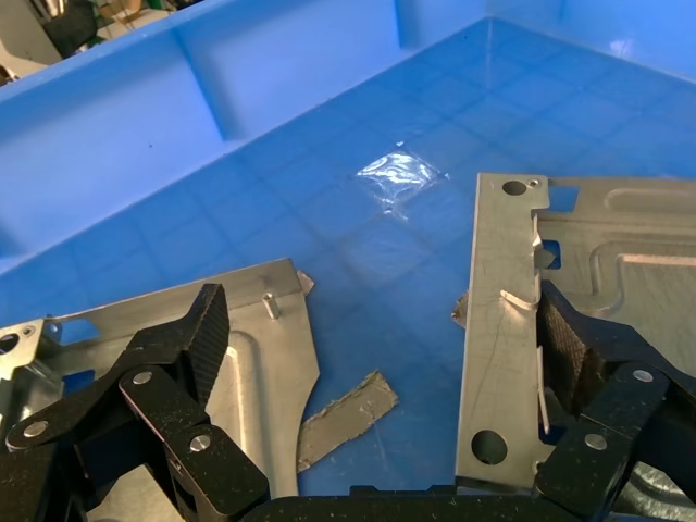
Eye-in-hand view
How much farther off is the surface at <241, 148> than the surface at <240, 325>? [inches] Reply in plain English.
=> 3.2 inches, approximately.
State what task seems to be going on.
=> The gripper seems to be picking sheet-metal parts out of a bin.
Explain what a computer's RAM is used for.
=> RAM temporarily holds the data and programs a computer is currently using.
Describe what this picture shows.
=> A black two-fingered gripper reaches into a blue plastic bin with stamped silver metal plates and pieces of grey tape on its floor.
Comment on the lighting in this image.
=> Bright, with some shiny reflections.
